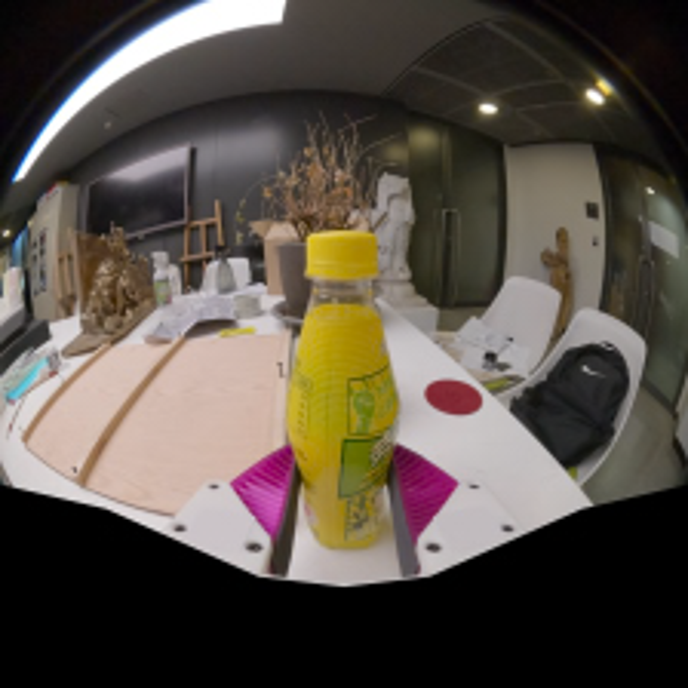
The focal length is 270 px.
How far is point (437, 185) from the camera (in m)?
2.791
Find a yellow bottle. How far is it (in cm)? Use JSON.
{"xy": [342, 403], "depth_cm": 10.6}
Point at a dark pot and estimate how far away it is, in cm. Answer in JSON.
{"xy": [293, 256], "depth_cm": 55.7}
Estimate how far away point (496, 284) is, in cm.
354.5
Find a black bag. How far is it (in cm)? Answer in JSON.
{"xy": [557, 403], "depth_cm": 59.2}
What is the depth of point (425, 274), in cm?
322.7
